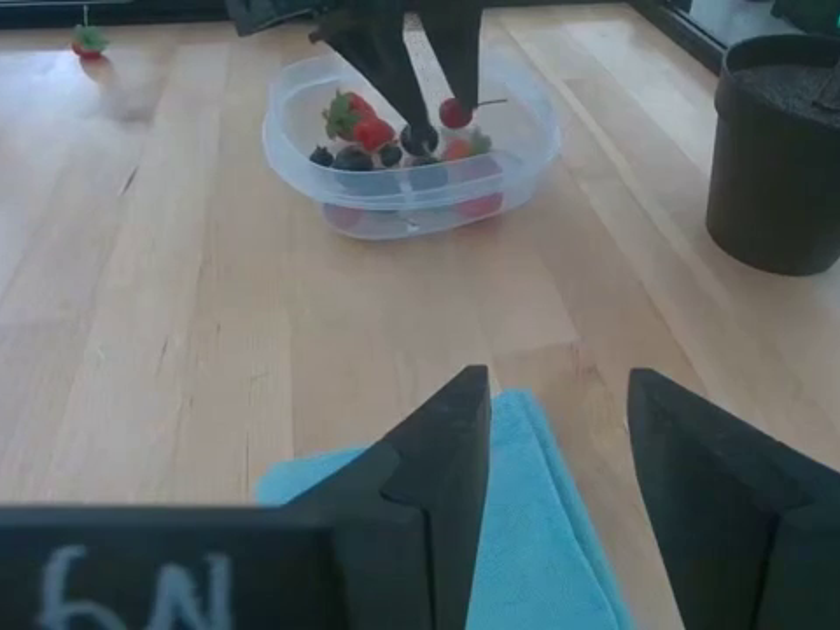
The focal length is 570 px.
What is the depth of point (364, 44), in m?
0.309
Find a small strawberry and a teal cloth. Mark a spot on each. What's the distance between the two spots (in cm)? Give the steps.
Small strawberry: at (350, 107), depth: about 37.6 cm
Teal cloth: at (545, 585), depth: about 17.8 cm
Gap across the image: about 25.1 cm
Depth gap = 37.6 - 17.8 = 19.8 cm
Distance = sqrt(gap across the image^2 + depth gap^2) = sqrt(25.1^2 + 19.8^2) = 32.0 cm
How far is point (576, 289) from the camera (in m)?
0.308
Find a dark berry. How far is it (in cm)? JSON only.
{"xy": [417, 139], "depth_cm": 35.7}
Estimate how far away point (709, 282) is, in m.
0.316
